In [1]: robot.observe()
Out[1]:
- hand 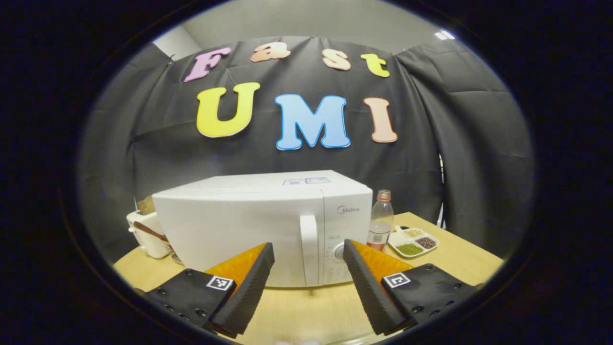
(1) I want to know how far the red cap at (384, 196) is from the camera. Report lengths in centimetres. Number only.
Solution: 29.5
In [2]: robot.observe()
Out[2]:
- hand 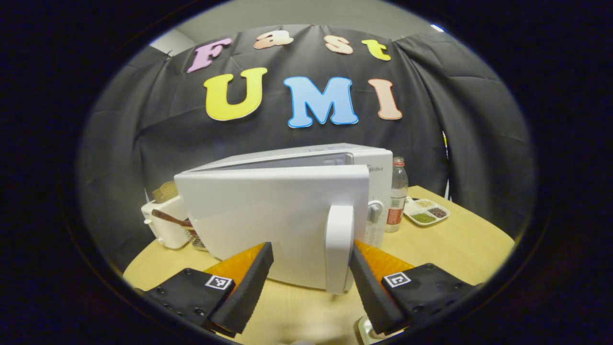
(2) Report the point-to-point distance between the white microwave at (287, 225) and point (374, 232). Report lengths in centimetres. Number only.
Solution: 21.4
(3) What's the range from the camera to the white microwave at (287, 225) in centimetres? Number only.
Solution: 16.0
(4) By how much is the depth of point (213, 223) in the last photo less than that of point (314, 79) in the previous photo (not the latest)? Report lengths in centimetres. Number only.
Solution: 48.0
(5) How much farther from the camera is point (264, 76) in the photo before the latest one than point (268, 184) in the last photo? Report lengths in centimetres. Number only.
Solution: 49.1
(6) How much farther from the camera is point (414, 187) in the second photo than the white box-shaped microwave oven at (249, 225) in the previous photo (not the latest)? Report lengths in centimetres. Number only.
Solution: 41.3
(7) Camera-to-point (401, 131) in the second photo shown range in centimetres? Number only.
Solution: 71.8
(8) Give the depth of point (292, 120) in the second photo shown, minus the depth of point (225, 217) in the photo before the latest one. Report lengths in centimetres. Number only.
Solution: 48.0
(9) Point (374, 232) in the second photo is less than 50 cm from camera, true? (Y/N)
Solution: Y
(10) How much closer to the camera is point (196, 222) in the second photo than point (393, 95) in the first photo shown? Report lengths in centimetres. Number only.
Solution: 50.8
